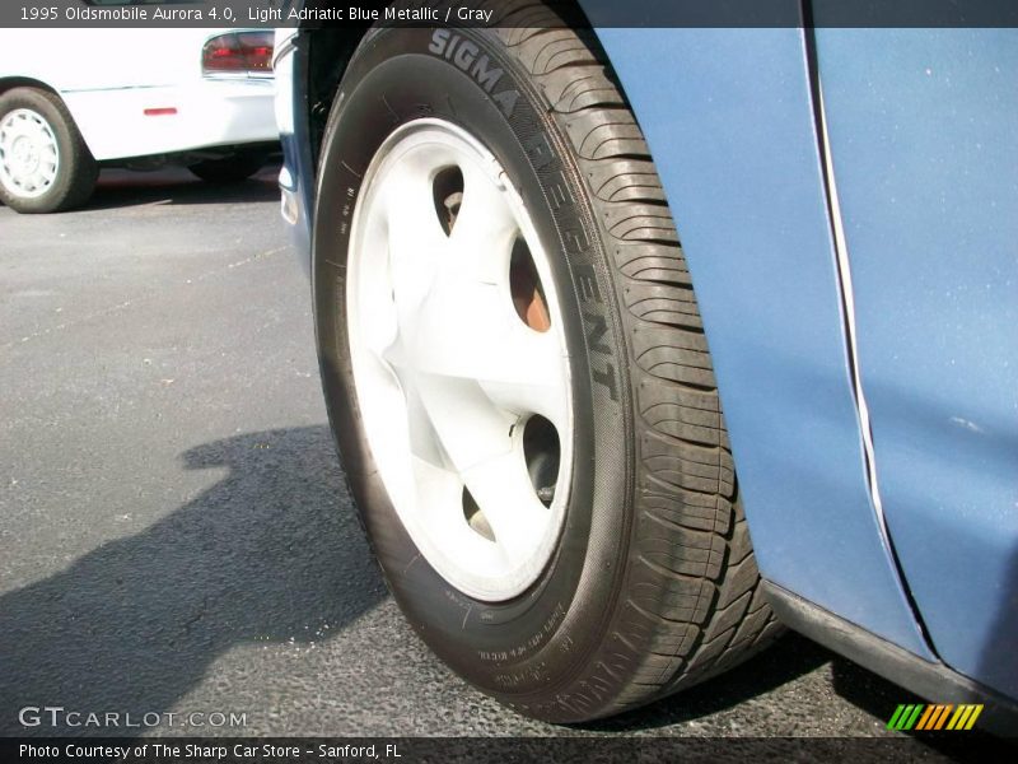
> Tell me how far into the scene the black tire seen at (629, 389) sits, measured from the camera. Use m.
1.56 metres.
> longest dimension the black tire seen at (629, 389)
Use m.
0.61 metres.
> Please, the length of the tire sidewall seen at (592, 329), in m?
0.64 metres.
